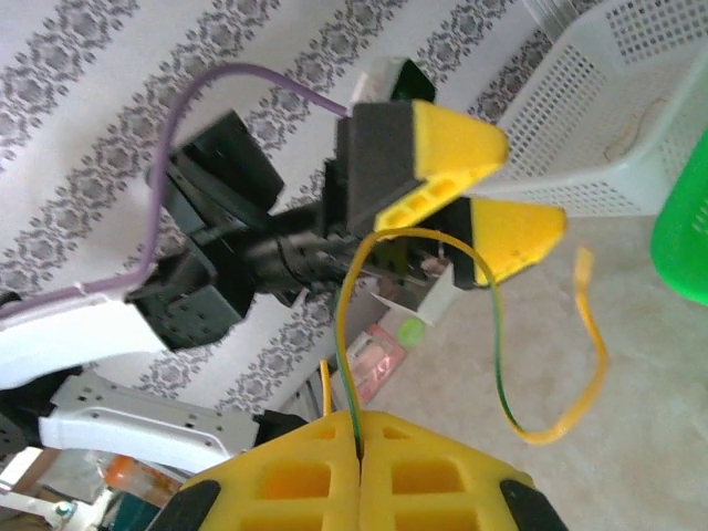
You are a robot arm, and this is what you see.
* **measured depth of the surface at [623, 253]:** 44 centimetres.
* **range the surface at [623, 253] to the surface at [560, 506]:** 25 centimetres.
* **the surface at [142, 337] z distance from camera:** 32 centimetres.
* **the surface at [639, 430] distance from viewpoint:** 32 centimetres.
